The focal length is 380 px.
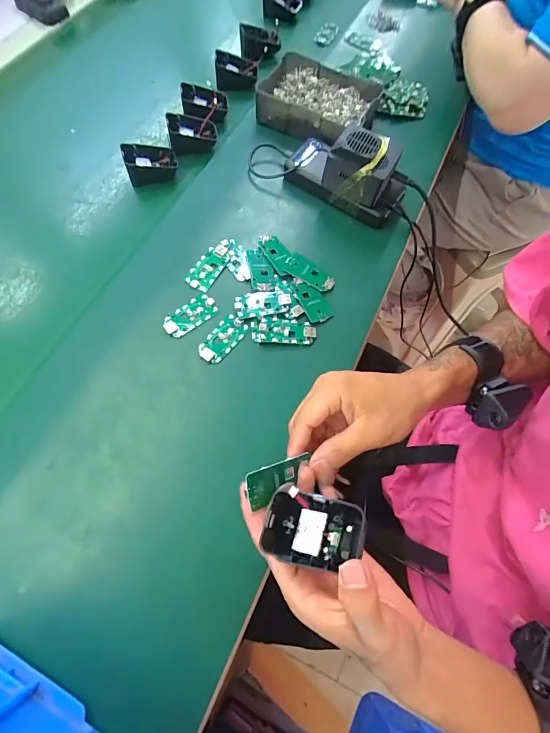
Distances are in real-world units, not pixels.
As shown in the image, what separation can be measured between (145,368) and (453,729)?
1.255 feet

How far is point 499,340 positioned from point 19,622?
19.68 inches

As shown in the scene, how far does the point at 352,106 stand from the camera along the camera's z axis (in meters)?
0.553

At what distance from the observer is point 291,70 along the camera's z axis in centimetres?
57.6

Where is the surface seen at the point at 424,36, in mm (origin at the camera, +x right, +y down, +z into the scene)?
(294, -650, 745)

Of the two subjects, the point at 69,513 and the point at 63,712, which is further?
the point at 69,513

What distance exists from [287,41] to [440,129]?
0.989 feet

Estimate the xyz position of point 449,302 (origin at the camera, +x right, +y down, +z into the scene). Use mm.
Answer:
(389, -143, 845)

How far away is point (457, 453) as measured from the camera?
436 millimetres

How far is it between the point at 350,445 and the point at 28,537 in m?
0.300

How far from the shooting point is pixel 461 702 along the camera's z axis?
0.253 m

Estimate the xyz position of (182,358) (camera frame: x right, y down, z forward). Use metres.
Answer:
(-0.101, -0.009, 0.414)

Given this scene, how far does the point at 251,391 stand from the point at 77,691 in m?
0.287

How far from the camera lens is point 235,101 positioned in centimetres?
60.0

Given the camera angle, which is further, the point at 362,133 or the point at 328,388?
the point at 362,133

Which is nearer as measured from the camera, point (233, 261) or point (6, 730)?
point (6, 730)

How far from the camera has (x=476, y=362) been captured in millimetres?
349

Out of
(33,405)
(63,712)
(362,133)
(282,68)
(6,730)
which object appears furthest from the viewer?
(282,68)

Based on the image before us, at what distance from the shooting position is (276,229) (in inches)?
19.57

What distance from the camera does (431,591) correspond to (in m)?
0.432

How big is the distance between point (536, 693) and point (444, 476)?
0.656 ft

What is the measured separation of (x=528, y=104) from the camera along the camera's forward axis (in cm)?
47.5

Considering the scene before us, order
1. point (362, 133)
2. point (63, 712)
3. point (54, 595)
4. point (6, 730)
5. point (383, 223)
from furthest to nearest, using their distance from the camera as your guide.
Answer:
point (383, 223) → point (362, 133) → point (54, 595) → point (63, 712) → point (6, 730)
